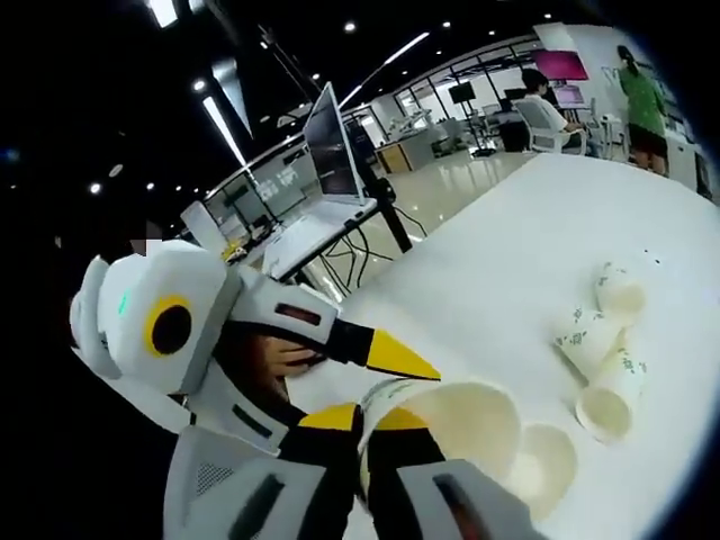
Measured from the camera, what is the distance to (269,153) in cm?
451.1

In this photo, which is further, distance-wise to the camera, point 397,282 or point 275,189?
point 275,189

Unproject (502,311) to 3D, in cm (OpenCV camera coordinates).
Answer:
(20.1, 3.1, 29.4)

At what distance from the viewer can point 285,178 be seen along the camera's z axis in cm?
484.9

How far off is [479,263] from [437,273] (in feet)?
0.276

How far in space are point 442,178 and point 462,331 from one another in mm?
3279

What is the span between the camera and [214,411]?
4.22 inches

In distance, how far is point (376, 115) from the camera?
15.372 ft

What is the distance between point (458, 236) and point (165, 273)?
52.6 cm

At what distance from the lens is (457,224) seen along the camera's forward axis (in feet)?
1.739

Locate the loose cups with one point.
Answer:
(602, 349)

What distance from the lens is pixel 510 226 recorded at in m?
0.424

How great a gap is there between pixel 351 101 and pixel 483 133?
3398mm

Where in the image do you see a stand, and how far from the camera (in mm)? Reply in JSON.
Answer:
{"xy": [402, 230], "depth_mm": 594}

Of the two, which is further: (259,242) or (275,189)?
(275,189)

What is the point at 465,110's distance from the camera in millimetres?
2889

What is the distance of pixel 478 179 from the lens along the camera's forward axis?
7.828 ft

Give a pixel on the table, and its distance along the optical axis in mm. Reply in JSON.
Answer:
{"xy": [518, 236], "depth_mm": 388}

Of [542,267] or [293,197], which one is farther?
[293,197]

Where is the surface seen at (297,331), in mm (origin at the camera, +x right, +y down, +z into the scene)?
(-35, 23, 124)
